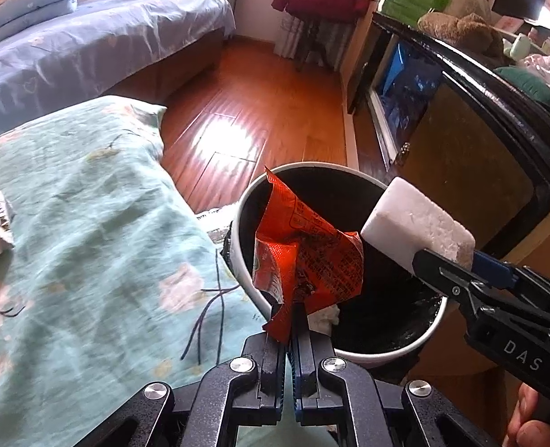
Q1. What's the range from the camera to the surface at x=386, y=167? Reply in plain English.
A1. The range from the camera to the surface at x=386, y=167 is 663 millimeters.

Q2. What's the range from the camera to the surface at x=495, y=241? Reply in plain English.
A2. The range from the camera to the surface at x=495, y=241 is 250 millimeters.

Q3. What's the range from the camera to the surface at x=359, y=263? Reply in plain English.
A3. The range from the camera to the surface at x=359, y=263 is 124 millimeters.

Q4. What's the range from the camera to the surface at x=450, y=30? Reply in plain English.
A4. The range from the camera to the surface at x=450, y=30 is 569 millimeters.

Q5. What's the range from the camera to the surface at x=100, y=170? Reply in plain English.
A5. The range from the camera to the surface at x=100, y=170 is 187 millimeters.

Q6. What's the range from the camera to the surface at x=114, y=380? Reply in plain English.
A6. The range from the camera to the surface at x=114, y=380 is 105 millimeters.

